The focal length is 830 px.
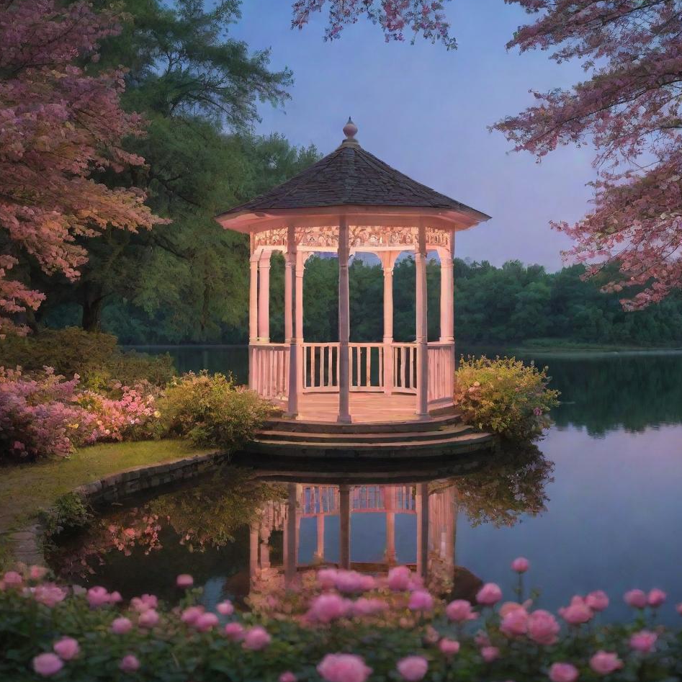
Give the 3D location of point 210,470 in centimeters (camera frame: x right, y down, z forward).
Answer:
(-159, 158, 1008)

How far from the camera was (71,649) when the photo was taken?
2515 mm

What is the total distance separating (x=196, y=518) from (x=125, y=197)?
3862 mm

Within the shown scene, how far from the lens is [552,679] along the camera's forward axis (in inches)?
95.1

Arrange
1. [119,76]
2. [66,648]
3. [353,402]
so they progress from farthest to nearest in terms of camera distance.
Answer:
[353,402] → [119,76] → [66,648]

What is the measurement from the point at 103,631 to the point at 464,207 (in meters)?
9.68

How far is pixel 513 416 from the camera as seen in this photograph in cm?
1177

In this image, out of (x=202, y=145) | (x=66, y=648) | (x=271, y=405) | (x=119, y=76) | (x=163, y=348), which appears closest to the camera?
(x=66, y=648)

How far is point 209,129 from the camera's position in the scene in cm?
1761

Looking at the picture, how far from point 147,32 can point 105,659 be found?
17.6 meters

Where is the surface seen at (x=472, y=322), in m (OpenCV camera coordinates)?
(8.86, -1.26, 55.50)

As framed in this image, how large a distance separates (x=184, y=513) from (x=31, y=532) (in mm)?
1742

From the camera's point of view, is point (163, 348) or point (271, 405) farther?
point (163, 348)

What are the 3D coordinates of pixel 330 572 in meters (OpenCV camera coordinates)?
(-0.04, 0.82, 2.91)

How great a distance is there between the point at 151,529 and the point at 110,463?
2.26m

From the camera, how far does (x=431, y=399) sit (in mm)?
12082

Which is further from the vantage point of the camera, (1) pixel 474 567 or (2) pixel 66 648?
(1) pixel 474 567

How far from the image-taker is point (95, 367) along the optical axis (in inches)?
505

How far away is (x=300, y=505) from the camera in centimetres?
825

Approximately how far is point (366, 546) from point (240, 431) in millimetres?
4309

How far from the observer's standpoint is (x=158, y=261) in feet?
53.7

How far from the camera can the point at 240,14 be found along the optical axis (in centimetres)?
1906

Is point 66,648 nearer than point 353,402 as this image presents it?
Yes
